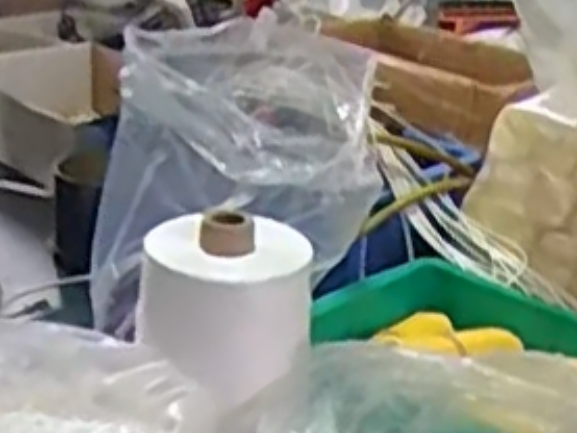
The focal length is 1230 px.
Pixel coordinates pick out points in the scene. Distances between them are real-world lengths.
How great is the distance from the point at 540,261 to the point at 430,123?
0.211 m

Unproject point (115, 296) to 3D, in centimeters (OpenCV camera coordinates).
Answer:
(-11.8, 5.5, 86.6)

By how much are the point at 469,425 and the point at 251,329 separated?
12.8cm

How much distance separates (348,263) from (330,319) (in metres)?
0.095

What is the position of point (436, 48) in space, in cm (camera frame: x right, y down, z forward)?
(14.2, -16.1, 117.6)

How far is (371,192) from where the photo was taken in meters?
0.774

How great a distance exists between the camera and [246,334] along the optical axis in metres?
0.671

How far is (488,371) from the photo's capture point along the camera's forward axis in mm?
630

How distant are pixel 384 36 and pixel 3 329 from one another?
65.8cm

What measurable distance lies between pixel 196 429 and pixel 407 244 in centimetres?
38.0

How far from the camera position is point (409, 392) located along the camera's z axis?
0.659m

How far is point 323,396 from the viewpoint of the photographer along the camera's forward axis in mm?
677

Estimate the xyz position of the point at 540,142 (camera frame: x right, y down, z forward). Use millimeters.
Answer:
(202, -59, 975)

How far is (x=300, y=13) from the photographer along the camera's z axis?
1.243 meters

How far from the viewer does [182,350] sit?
0.673 m

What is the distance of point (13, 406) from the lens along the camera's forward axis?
0.667 meters

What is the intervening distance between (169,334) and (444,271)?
0.877 feet

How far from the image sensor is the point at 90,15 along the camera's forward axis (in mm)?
1534
